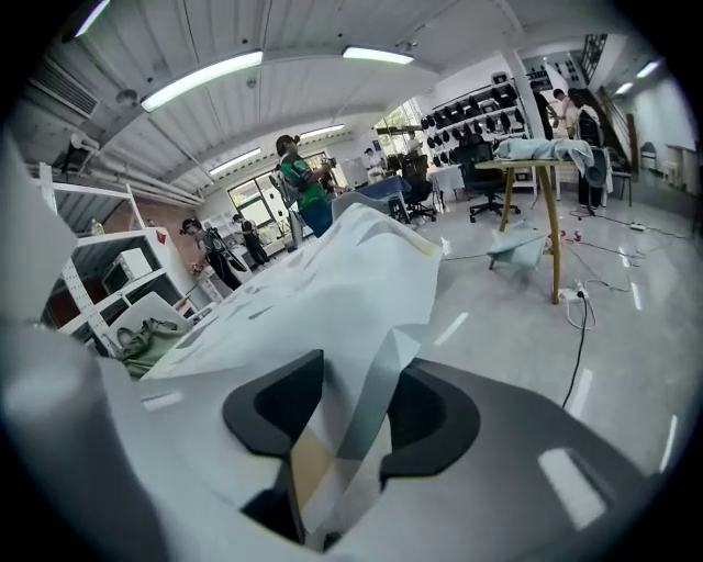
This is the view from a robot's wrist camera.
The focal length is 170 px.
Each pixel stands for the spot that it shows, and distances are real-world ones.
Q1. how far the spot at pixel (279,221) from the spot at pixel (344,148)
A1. That's roughly 3.29 m.

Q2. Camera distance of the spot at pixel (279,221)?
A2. Depth: 4.85 m.

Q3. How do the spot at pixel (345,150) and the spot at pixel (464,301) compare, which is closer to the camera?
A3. The spot at pixel (464,301), it seems.

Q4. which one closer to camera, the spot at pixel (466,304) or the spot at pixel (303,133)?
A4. The closer one is the spot at pixel (466,304).

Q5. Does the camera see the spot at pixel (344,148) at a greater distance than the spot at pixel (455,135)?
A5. Yes.

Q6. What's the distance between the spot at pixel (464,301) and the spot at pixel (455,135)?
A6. My estimate is 3.43 m.

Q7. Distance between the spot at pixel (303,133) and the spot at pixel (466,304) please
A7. It's about 4.65 m.

